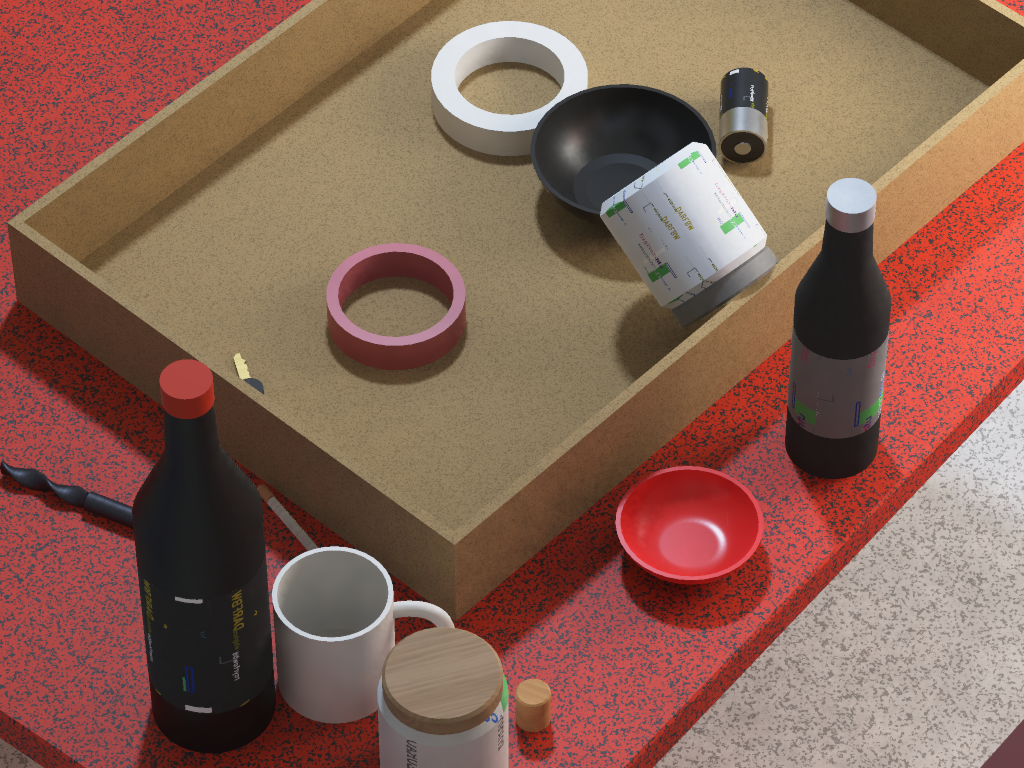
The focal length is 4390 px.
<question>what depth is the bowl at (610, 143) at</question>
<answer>9.8 ft or so.</answer>
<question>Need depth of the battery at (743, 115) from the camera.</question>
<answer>Approximately 9.8 ft.</answer>
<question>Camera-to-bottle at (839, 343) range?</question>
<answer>Close to 8.9 ft.</answer>
